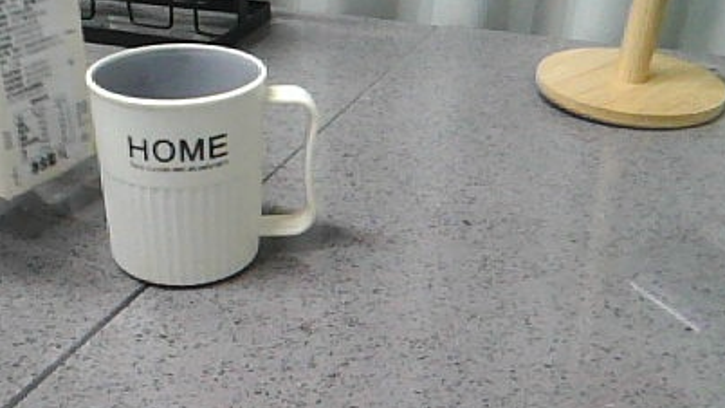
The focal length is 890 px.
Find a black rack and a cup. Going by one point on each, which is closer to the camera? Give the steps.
Black rack: at (123, 11), depth ~ 83.9 cm
Cup: at (179, 109), depth ~ 37.4 cm
Comparison: 37.4 < 83.9
Closer to the camera: cup
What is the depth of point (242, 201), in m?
0.414
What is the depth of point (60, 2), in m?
0.425
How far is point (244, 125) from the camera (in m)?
0.393
